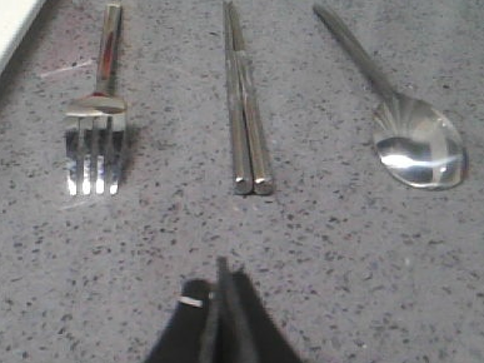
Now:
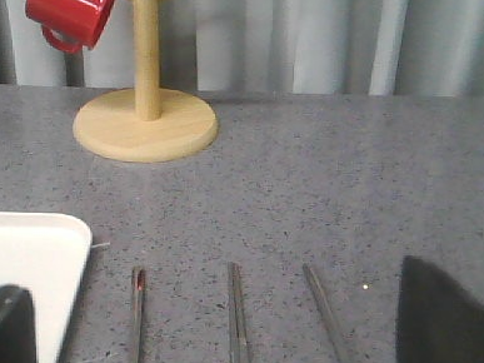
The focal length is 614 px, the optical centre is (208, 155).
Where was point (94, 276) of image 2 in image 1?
[60, 9]
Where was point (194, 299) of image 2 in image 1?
[182, 28]
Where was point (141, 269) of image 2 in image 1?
[118, 6]
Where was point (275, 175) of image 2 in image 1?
out of view
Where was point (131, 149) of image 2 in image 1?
out of view
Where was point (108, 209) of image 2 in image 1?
out of view
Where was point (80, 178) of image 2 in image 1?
out of view
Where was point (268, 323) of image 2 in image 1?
[272, 46]
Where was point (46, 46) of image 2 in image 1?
out of view
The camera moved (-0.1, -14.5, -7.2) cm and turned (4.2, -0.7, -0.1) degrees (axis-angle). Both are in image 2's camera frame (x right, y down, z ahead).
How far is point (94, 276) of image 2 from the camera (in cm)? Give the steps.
Same point in image 1: (60, 9)
Lens distortion: small
With the camera's turn undone = (60, 9) rotated by (-4.2, 0.7, 0.1) degrees = (70, 56)
Disparity in y = 56 - 276 = -220 px
Pixels from centre = 56 - 155 = -99 px
Depth = (focal length · move down - pixels from centre · move ahead) / disparity = (614 · (-14.5) - (-99) · (-7.2)) / (-220) = (-8903 - 712.8) / (-220) = -9615.8 / (-220) = 43.7 cm
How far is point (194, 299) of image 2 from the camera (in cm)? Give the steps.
Same point in image 1: (182, 28)
Lens distortion: small
With the camera's turn undone = (182, 28) rotated by (-4.2, 0.7, 0.1) degrees = (190, 74)
Disparity in y = 74 - 299 = -225 px
Pixels from centre = 74 - 155 = -81 px
Depth = (focal length · move down - pixels from centre · move ahead) / disparity = (614 · (-14.5) - (-81) · (-7.2)) / (-225) = (-8903 - 583.2) / (-225) = -9486.2 / (-225) = 42.2 cm
